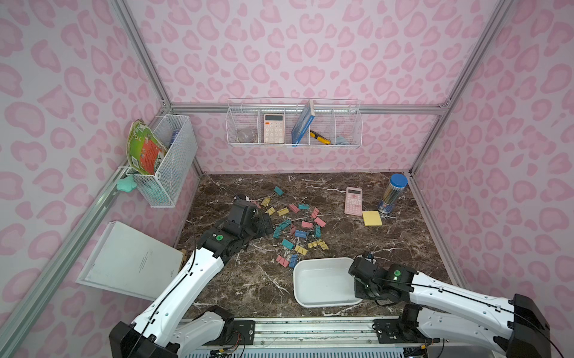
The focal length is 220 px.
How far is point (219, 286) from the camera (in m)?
0.853
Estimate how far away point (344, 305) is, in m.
0.799
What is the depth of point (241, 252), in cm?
94.0
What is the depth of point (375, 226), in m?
1.009
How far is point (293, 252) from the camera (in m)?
0.936
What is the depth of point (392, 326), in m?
0.753
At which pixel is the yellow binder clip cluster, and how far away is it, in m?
(321, 243), 0.915 m
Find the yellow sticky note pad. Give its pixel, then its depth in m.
(370, 218), 1.036 m
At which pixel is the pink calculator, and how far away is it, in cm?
(353, 201), 108.1 cm
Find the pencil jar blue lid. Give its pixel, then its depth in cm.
(398, 182), 91.2 cm
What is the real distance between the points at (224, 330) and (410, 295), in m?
0.517
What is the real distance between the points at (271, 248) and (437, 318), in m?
0.602
